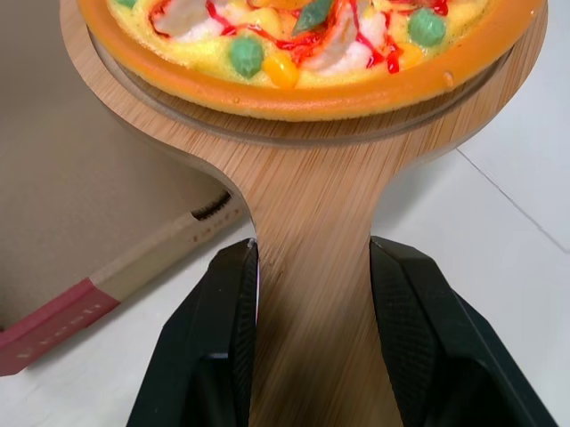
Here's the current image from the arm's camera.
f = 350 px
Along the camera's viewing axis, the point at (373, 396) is 3.3 inches out.
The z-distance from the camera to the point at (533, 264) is 8.0 inches.
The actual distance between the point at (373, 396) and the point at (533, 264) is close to 6.8 inches.
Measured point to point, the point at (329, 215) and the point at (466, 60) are 2.3 inches apart.
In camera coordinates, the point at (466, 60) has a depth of 3.9 inches.
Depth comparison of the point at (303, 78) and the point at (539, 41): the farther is the point at (539, 41).
